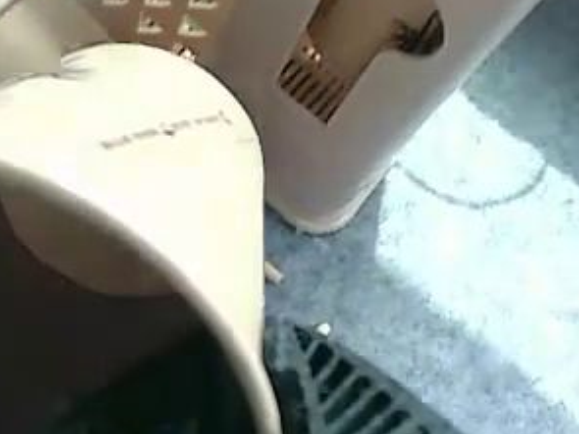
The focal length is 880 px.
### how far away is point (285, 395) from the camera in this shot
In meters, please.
about 0.114 meters

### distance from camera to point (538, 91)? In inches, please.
about 16.3 inches

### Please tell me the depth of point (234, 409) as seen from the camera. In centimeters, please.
about 11.7 centimeters

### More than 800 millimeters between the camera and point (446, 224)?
nope

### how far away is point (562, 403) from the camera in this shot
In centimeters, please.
about 34.7 centimeters

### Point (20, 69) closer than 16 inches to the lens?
yep

